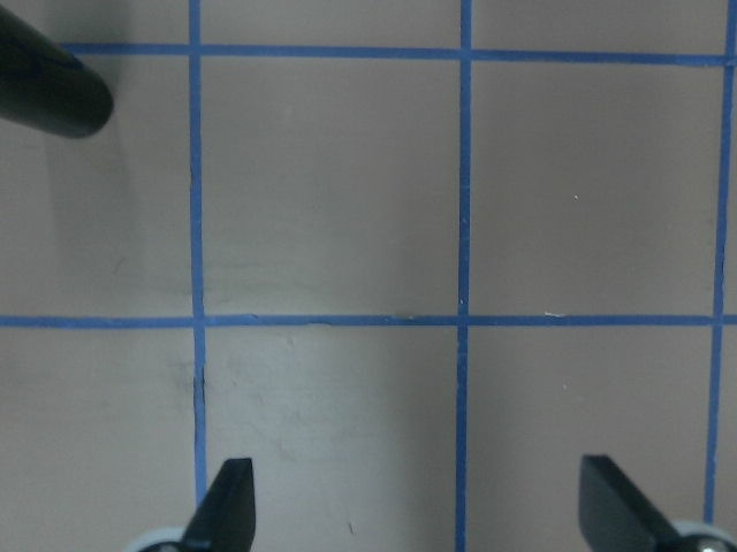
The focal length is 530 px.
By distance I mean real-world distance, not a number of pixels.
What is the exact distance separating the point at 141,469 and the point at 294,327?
19.4 centimetres

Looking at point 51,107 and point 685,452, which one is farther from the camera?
point 685,452

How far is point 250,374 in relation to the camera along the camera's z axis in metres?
0.49

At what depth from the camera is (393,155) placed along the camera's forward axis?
48.0 cm

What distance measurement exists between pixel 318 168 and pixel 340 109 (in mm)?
56

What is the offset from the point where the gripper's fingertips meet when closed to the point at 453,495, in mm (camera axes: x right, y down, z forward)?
(63, 149, 340)

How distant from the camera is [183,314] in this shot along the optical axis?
1.585 feet

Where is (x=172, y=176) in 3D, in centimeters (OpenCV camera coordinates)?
(-18.0, -8.8, 47.6)

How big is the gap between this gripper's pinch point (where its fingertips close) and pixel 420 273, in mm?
334

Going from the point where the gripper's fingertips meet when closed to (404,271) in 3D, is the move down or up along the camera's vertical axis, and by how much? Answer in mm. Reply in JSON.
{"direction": "up", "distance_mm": 61}

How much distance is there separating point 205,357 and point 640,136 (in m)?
0.45

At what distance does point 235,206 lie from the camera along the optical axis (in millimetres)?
479

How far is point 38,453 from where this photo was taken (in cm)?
48.6

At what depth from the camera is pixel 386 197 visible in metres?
0.48

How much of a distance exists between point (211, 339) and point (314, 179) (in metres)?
0.17

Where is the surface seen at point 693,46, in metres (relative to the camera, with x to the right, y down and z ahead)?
(0.292, -0.208, 0.482)

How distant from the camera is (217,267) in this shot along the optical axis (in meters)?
0.48

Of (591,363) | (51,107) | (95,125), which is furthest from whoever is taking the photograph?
(591,363)

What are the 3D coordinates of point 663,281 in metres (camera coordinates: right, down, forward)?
(0.270, 0.006, 0.494)

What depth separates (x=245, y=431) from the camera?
1.610 feet

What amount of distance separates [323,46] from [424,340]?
0.28 metres

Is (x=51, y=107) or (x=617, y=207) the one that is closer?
(x=51, y=107)

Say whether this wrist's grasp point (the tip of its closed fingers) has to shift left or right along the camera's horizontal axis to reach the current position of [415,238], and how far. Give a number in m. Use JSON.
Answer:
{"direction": "right", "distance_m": 0.026}

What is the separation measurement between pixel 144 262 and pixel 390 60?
28.6 centimetres

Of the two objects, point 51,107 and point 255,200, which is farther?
point 255,200

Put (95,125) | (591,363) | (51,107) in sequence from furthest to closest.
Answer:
(591,363)
(95,125)
(51,107)

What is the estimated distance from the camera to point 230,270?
482 millimetres
